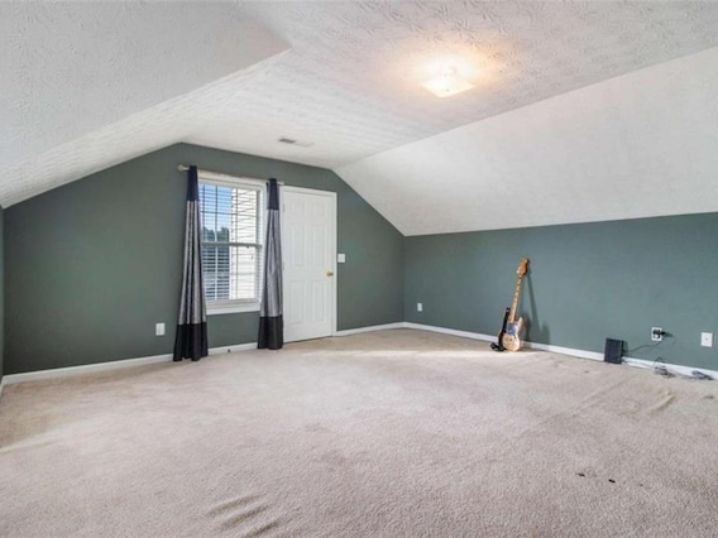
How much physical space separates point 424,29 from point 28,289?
3874 millimetres

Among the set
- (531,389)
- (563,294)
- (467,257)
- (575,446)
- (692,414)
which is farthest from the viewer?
(467,257)

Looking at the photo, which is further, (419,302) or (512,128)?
(419,302)

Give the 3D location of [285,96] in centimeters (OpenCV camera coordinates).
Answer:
(-58, -137, 328)

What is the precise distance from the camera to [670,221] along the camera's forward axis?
13.2 ft

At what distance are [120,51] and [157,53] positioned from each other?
0.18 meters

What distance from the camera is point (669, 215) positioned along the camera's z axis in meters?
4.01

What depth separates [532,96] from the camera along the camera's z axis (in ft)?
10.8

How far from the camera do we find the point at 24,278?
3.67 m

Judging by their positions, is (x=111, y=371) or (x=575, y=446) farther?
(x=111, y=371)

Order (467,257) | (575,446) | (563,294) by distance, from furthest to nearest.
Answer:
(467,257) → (563,294) → (575,446)

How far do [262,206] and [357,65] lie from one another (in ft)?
8.96

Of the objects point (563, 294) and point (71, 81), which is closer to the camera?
point (71, 81)

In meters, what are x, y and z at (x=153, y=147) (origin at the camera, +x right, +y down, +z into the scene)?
(-1.96, -1.17, 3.98)

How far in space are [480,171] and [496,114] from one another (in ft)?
3.14

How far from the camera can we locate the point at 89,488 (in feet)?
6.39

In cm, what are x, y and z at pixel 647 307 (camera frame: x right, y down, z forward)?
(296, 39, 416)

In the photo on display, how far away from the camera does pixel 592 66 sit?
2.77 meters

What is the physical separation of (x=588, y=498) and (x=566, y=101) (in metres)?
2.88

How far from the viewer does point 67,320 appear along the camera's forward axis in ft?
12.7

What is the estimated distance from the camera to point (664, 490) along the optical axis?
190cm

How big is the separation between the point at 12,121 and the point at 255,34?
4.17 ft

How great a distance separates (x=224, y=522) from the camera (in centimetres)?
168
